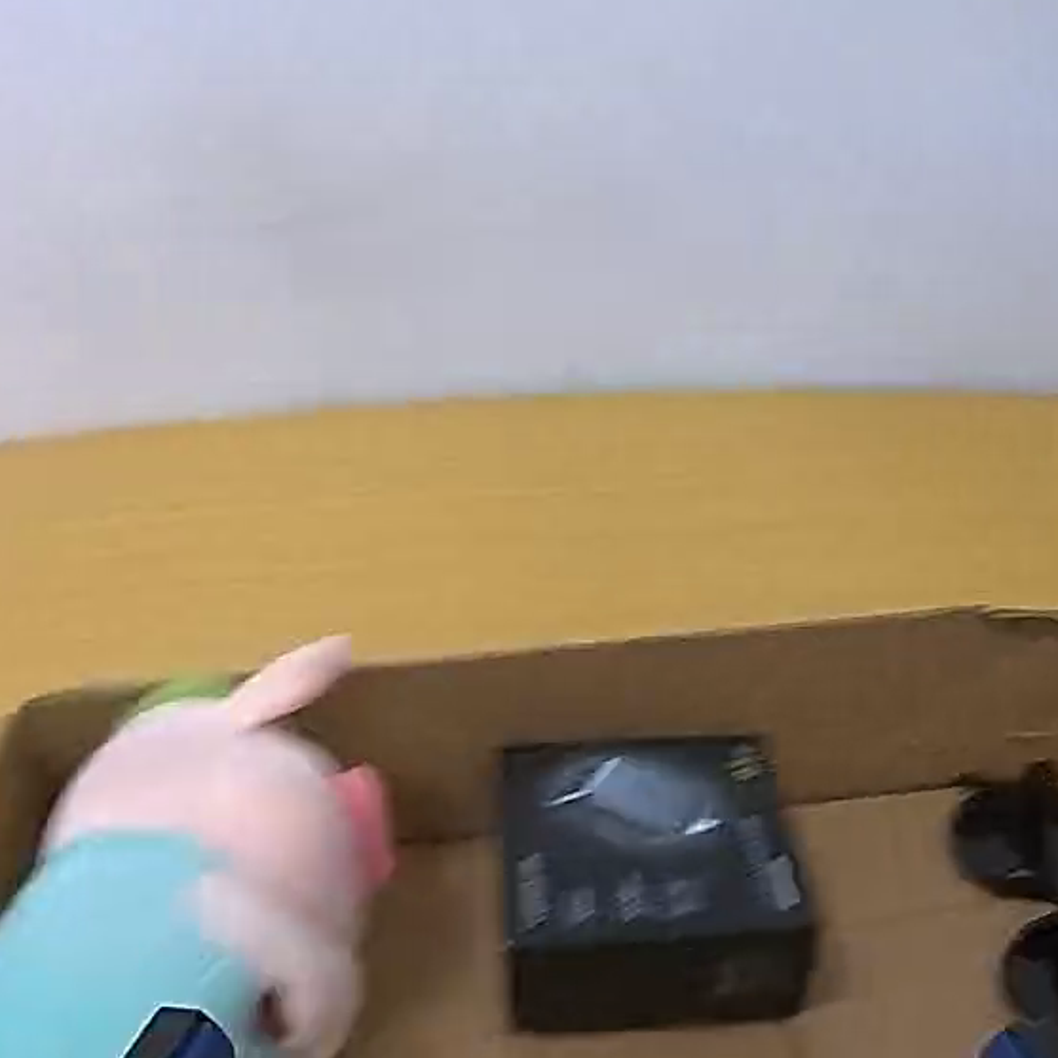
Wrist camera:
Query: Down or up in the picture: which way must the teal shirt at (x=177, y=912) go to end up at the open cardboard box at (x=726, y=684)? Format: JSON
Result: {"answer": "up"}
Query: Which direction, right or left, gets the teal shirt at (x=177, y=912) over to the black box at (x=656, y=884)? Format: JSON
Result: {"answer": "right"}
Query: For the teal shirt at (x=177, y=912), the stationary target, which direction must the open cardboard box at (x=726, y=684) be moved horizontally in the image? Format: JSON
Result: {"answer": "left"}
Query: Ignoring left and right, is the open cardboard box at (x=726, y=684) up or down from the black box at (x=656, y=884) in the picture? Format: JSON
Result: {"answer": "up"}
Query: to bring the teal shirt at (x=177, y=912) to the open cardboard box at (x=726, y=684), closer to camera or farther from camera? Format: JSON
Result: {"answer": "farther"}
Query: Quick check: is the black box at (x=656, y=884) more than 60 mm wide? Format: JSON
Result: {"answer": true}
